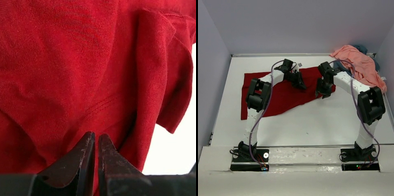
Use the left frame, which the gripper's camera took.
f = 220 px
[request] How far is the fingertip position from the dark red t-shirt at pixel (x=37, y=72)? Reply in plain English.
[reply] Distance from the fingertips to the dark red t-shirt at pixel (x=37, y=72): 6cm.
